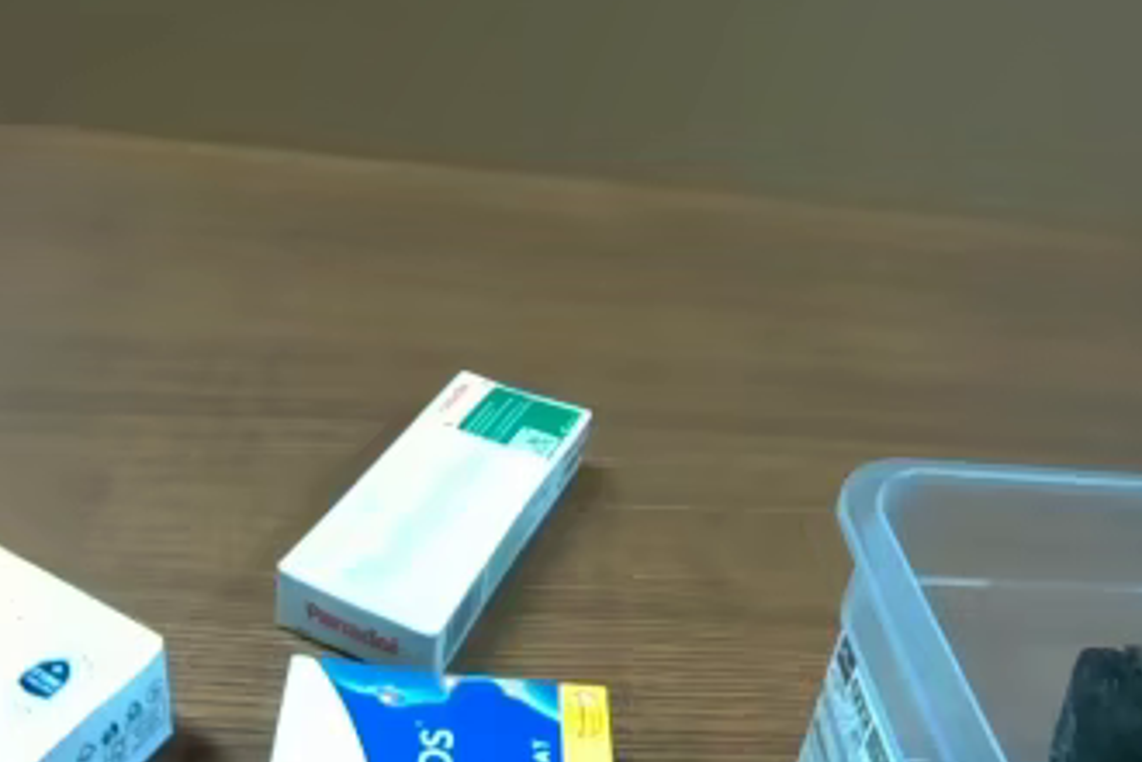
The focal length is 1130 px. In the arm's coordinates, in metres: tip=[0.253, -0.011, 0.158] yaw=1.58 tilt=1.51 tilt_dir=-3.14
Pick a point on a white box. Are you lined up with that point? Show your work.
White box: at (389, 580)
Going straight down, the gripper lands: below the image
Error right in the image ~ -0.017 m
Error up in the image ~ 0.162 m
Image right, in the arm's axes = (cos(yaw), sin(yaw)) = (cos(1.58), sin(1.58)) = (-0.009, 1.000)
Image up, in the arm's axes = (-sin(yaw), cos(yaw)) = (-1.000, -0.009)
Move = error right * image right + error up * image up = -0.017 * (-0.009, 1.000) + 0.162 * (-1.000, -0.009) = (-0.162, -0.018) m
Target = tip + move = (0.253, -0.011) + (-0.162, -0.018) = (0.091, -0.029) m
Distance to move = sqrt((-0.162)**2 + (-0.018)**2) = 0.163 m
Lined up (within 0.02 m)? 0.163 >= 0.02, so no
